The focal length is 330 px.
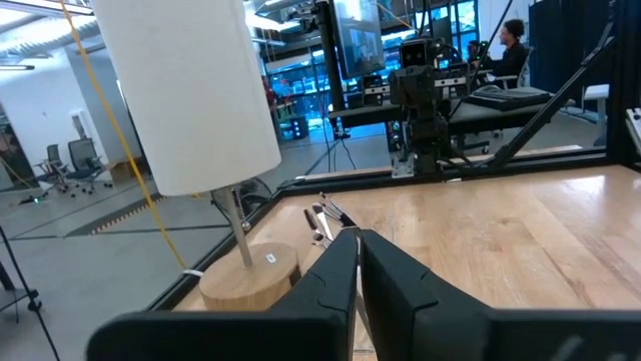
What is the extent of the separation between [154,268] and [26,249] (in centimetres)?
229.8

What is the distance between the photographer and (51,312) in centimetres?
224.1

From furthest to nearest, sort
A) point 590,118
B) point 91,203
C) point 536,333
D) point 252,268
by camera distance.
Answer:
point 91,203, point 590,118, point 252,268, point 536,333

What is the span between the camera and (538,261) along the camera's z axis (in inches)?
15.61

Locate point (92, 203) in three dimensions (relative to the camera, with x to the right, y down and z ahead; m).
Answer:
(-3.389, 0.289, 4.726)

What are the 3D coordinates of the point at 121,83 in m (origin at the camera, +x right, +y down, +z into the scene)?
(-0.209, -0.103, 0.334)

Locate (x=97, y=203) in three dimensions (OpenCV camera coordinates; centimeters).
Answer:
(-328.0, 28.6, 467.8)

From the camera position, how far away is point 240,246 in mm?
444

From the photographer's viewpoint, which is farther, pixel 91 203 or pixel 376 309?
pixel 91 203

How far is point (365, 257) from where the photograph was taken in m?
0.09

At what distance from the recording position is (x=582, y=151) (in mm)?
672

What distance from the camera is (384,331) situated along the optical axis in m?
0.08

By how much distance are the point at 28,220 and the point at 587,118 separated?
7314 millimetres

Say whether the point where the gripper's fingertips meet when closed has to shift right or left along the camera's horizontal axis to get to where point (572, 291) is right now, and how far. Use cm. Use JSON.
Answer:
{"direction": "right", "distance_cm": 25.4}

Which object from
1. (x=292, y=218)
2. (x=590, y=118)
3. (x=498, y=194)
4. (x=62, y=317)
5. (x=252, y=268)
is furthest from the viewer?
(x=590, y=118)

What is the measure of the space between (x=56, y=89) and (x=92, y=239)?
2.91 m

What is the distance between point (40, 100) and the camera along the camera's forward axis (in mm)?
4872

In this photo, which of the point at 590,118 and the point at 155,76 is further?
the point at 590,118

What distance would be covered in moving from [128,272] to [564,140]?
12.818 feet

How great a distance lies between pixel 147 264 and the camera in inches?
105.34

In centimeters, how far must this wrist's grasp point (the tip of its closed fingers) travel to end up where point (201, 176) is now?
27.4

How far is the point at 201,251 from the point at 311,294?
288.7 centimetres

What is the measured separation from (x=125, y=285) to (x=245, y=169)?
2577mm

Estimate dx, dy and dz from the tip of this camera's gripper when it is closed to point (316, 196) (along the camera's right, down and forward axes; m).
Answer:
(-0.025, 0.012, 0.693)

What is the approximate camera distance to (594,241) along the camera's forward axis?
1.345 feet

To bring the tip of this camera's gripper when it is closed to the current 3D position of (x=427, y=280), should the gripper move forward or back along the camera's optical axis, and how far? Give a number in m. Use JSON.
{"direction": "back", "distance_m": 0.041}
